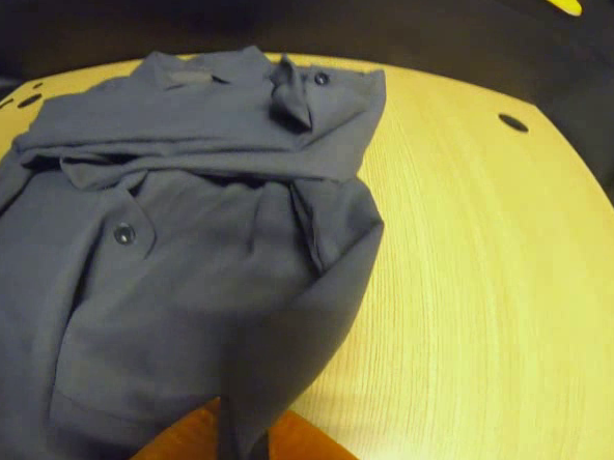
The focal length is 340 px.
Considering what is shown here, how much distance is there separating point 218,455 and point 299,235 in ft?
0.521

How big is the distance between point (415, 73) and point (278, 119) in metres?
0.360

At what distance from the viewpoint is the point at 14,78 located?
0.412 m

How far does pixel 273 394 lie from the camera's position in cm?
14.0

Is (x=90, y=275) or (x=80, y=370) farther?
(x=90, y=275)

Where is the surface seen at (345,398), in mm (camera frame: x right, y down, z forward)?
(26, 102, 160)

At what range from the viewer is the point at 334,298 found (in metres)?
0.184

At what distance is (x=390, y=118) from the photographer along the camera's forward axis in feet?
1.217

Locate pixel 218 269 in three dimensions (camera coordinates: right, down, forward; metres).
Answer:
(-0.054, 0.027, 0.195)

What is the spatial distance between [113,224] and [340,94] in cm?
21.4

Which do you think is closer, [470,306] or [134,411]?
[134,411]

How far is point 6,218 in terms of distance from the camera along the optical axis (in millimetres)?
213

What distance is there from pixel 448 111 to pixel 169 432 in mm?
489

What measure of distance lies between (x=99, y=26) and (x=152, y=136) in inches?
16.24

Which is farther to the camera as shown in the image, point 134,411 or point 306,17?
point 306,17

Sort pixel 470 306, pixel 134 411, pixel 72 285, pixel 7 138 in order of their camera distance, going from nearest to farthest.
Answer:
pixel 134 411
pixel 72 285
pixel 470 306
pixel 7 138

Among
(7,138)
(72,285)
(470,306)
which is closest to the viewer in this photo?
(72,285)

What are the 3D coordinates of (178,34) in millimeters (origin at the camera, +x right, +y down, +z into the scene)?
(-190, -384, 442)

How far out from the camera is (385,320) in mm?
195

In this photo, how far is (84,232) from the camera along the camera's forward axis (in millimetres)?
175

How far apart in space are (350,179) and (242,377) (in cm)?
17.6

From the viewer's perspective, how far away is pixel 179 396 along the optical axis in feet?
0.458

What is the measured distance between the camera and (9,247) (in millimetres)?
193
